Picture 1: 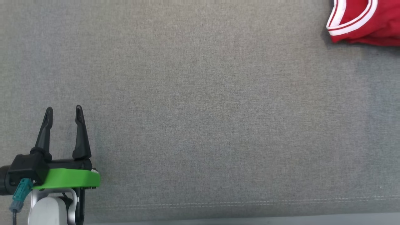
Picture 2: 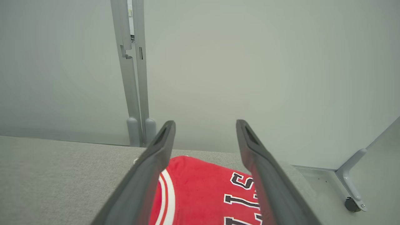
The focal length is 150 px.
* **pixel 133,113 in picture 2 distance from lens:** 56.9 cm.
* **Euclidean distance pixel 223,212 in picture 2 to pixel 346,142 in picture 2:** 81.0 cm.
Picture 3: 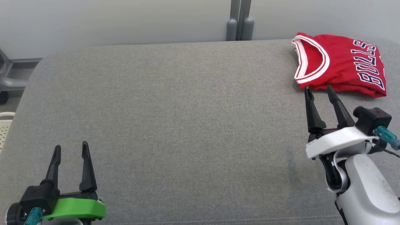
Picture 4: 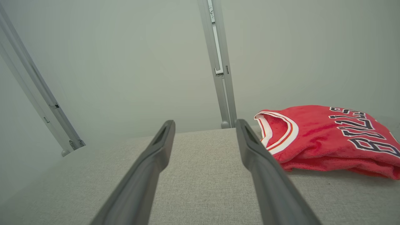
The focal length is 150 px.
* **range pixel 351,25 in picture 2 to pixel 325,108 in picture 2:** 29.6 cm.
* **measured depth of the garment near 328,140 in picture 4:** 24.1 cm.
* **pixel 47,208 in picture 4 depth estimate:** 32.0 cm.
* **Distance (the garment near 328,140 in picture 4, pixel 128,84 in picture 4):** 78.7 cm.
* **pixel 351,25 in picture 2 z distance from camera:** 42.1 cm.
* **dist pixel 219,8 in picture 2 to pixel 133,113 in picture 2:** 44.0 cm.
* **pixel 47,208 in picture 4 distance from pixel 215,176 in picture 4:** 38.1 cm.
